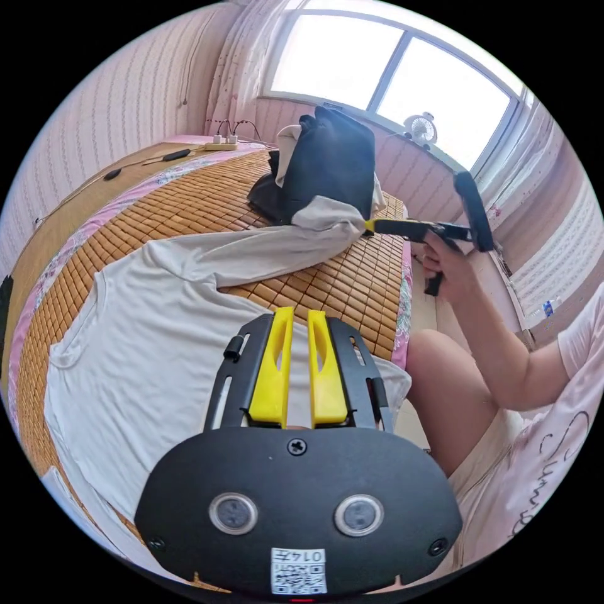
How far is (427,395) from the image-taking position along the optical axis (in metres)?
0.27

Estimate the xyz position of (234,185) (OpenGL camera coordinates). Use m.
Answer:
(-0.231, 0.402, -0.475)

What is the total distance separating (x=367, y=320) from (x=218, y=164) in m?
0.84

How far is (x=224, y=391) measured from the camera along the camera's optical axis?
66 millimetres

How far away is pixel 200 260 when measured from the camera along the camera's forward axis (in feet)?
0.98

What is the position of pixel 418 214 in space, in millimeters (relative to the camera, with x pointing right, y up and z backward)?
(975, 804, -1206)

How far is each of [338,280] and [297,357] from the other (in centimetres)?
18.8

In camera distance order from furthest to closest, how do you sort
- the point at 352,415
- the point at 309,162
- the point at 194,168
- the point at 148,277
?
the point at 194,168 → the point at 309,162 → the point at 148,277 → the point at 352,415

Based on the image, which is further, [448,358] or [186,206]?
[186,206]

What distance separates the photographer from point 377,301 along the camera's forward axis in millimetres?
365

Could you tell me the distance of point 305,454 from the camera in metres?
0.04

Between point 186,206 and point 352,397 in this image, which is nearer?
point 352,397

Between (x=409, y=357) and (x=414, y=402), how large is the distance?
99 millimetres

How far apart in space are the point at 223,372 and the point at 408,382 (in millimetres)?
335

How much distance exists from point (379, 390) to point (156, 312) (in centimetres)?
32.3

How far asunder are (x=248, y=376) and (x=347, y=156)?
477 millimetres

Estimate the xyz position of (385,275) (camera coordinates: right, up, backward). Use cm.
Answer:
(20.5, 8.4, -42.0)

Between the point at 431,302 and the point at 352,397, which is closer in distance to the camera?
the point at 352,397

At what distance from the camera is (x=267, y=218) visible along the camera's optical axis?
410 millimetres

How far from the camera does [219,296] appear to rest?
0.27 meters

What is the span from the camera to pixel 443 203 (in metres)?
1.02

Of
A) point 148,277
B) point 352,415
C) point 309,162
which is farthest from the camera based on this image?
point 309,162

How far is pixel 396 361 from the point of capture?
309 mm
